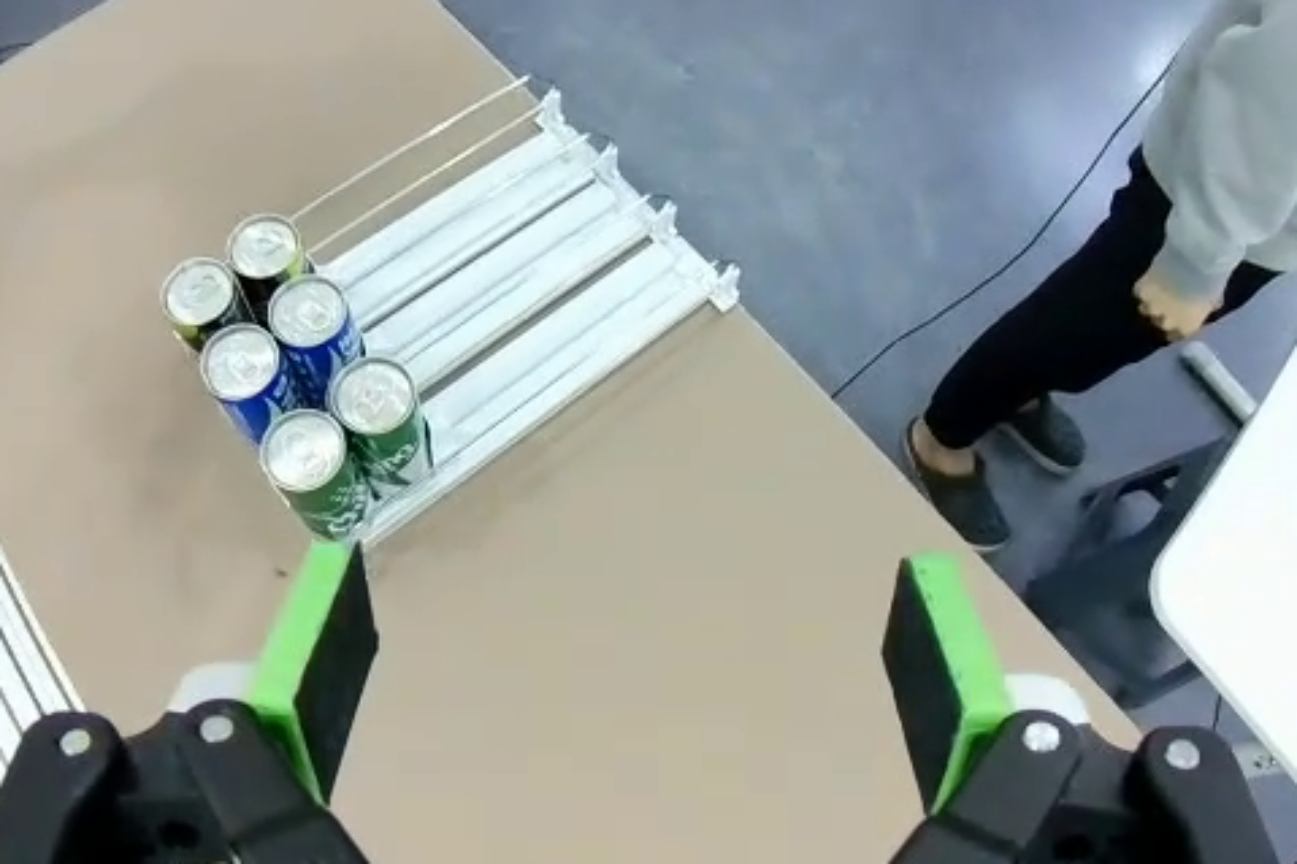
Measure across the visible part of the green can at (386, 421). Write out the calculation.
Physical size ≈ 4.7 cm
Edges: (349, 440), (417, 406)
Size in pixels = √((417 − 349)² + (440 − 406)²) = 76 px
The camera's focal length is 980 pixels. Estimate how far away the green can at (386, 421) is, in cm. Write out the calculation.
Depth = focal length × physical size ÷ size in pixels = 980 × 4.7 ÷ 76 = 60.6 cm
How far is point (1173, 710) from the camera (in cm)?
147.4
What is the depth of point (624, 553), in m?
0.682
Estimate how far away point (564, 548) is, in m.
0.681
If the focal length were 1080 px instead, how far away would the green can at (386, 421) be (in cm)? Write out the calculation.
Depth = focal length × physical size ÷ size in pixels = 1080 × 4.7 ÷ 76 = 66.8 cm
